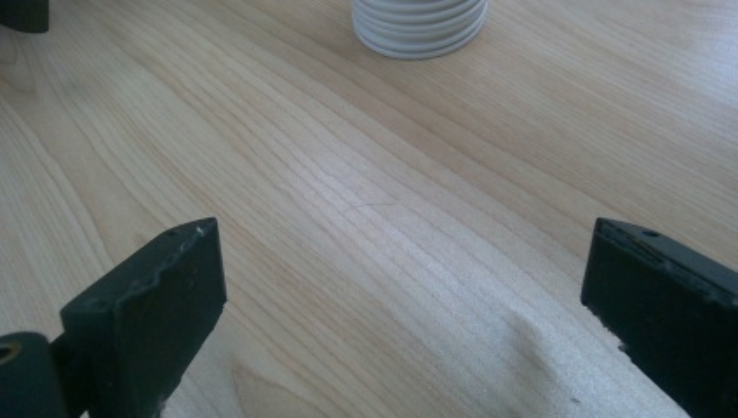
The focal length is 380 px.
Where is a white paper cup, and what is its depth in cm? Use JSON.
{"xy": [411, 30], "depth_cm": 17.9}
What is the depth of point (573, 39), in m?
0.189
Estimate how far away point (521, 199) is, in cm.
14.8
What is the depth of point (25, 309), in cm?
15.0
